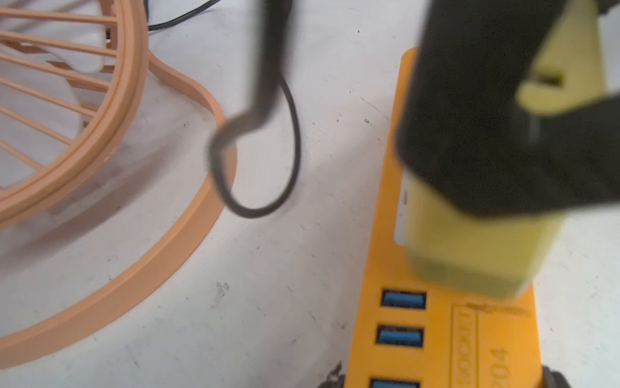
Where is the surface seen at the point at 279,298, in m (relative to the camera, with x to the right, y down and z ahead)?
(-0.010, 0.037, 0.144)

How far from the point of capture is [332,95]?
199 mm

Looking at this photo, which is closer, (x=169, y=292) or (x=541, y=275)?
(x=541, y=275)

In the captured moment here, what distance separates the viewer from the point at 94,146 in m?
0.14

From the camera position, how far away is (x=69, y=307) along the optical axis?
0.15 metres

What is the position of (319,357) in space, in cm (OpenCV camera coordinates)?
(0.5, 5.4, 13.0)

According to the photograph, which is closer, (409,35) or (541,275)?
(541,275)

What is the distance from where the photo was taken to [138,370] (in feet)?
0.47

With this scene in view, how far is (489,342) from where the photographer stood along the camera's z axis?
0.271 ft

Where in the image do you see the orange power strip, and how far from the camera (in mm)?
(443, 377), 81 mm

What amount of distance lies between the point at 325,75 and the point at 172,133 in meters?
0.09

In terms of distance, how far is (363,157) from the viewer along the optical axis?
0.563 ft

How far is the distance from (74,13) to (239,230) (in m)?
0.10

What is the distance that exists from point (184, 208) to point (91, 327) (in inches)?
2.02

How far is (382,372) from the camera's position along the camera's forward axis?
85 millimetres

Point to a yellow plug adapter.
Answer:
[471,245]

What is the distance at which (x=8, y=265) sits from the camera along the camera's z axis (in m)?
0.18

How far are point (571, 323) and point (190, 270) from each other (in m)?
0.15

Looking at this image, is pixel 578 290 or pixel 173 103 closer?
pixel 578 290
